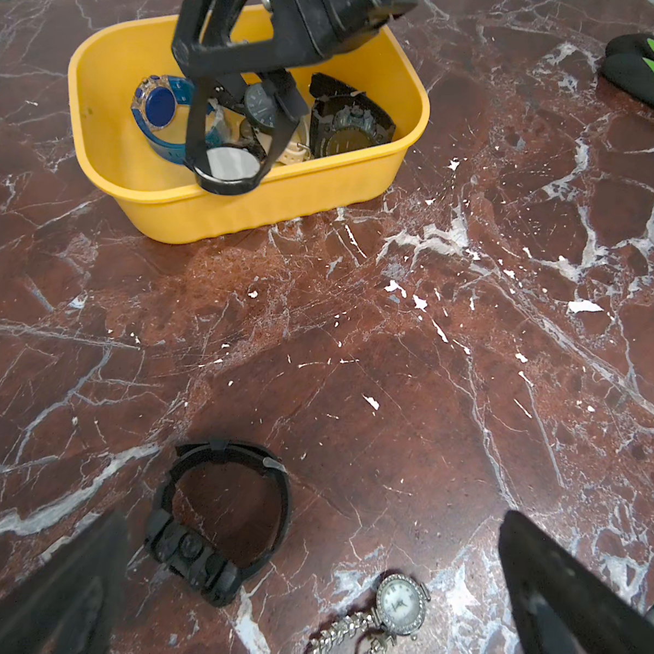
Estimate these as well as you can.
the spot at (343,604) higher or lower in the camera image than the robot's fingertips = lower
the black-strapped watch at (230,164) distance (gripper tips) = 19.5 centimeters
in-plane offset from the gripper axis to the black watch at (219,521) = left by 5.8 centimeters / down by 10.8 centimeters
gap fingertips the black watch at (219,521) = 14.8 centimeters
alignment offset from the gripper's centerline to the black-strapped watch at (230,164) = left by 5.2 centimeters / up by 6.9 centimeters
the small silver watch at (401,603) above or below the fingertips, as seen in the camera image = below
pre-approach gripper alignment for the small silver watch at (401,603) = right by 4.7 centimeters / down by 13.0 centimeters
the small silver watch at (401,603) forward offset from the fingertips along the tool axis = 5.2 centimeters
